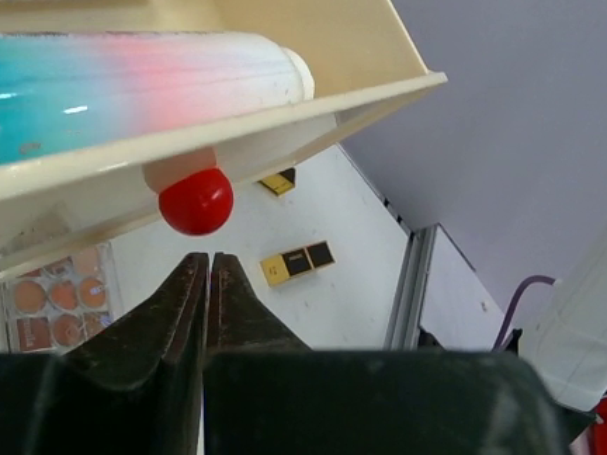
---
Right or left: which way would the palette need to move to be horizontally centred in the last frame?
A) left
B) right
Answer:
B)
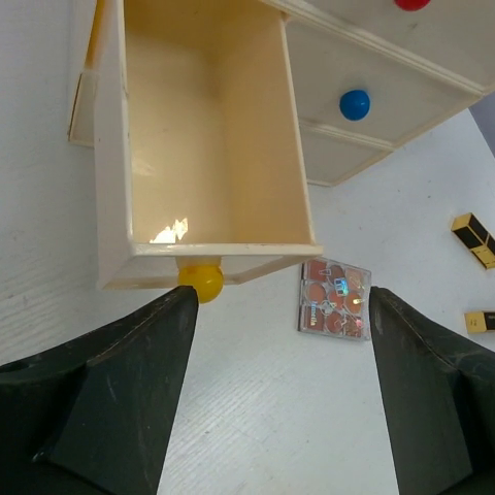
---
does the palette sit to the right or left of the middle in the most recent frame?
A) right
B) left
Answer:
A)
